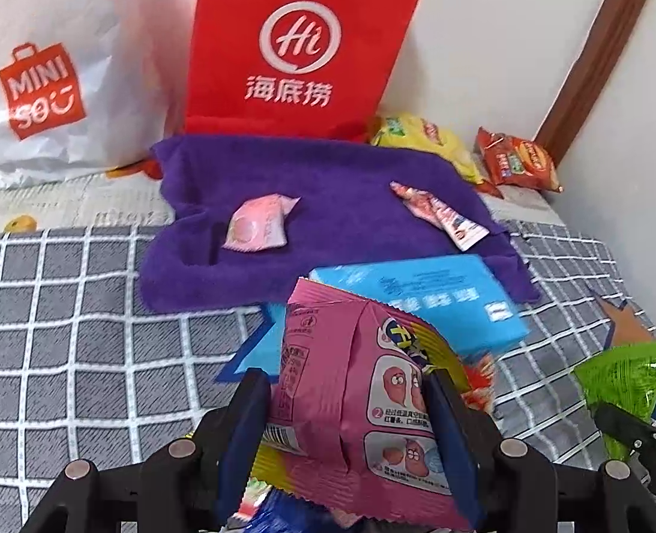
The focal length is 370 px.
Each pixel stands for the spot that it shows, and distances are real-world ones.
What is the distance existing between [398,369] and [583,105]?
2.543 ft

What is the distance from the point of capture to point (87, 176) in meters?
0.341

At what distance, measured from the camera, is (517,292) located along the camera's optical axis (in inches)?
13.98

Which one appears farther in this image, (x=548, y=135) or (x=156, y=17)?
(x=548, y=135)

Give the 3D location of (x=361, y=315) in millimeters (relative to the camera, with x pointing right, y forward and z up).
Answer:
(11, 119, -16)

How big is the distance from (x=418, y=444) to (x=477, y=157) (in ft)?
2.145

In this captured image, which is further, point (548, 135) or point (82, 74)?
point (548, 135)

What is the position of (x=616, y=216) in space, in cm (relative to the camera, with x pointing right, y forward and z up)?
(55.1, 54.8, 10.3)

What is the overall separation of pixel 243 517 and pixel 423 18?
603 millimetres

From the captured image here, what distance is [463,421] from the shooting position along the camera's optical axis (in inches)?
3.16

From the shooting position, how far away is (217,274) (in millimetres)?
244

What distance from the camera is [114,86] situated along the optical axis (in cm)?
27.8

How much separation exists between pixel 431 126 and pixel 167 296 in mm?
465

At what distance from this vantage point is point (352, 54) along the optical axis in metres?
0.360

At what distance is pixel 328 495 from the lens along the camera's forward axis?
0.099 meters

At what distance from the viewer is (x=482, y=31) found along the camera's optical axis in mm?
472

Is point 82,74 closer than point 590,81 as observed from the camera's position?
Yes

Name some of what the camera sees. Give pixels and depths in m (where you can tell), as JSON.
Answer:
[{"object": "red-and-white stick sachet", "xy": [443, 213], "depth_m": 0.395}, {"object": "purple towel", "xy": [329, 189], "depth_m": 0.407}, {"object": "white plastic shopping bag", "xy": [47, 45]}, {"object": "pink foil snack packet", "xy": [365, 407], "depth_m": 0.097}, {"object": "grey-and-white checked bedspread", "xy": [23, 347]}, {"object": "small pink wrapped sweet", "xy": [260, 222], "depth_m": 0.308}]
